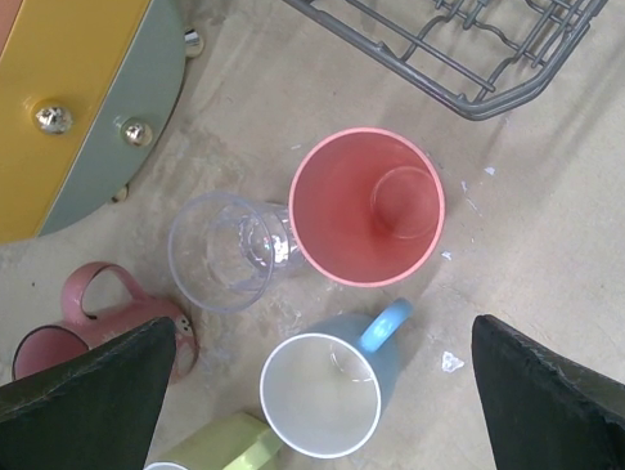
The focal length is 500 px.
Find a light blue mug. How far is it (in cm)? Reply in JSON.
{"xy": [327, 380], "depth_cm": 41.7}
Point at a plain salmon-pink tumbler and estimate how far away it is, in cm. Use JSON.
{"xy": [367, 209], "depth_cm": 38.9}
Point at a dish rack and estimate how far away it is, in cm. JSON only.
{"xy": [476, 13], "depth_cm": 35.7}
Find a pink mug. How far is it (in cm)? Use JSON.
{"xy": [81, 331], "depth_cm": 35.8}
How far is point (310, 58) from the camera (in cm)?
40.6
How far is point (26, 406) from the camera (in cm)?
8.0
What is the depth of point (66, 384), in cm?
9.1
